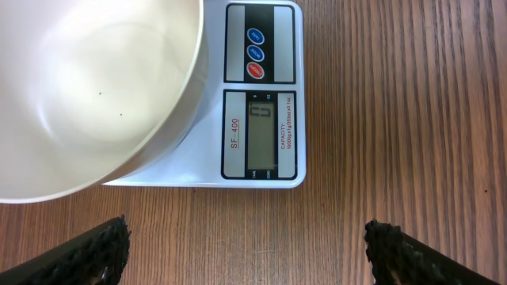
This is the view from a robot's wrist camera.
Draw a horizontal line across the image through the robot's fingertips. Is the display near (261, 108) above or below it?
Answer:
Above
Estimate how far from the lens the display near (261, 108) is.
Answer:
7.7 inches
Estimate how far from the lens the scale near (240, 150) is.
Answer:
7.5 inches
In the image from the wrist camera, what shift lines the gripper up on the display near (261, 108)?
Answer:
Right: 0.2 inches, then up: 0.4 inches
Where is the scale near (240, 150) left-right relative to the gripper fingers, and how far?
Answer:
Left: 0.4 inches
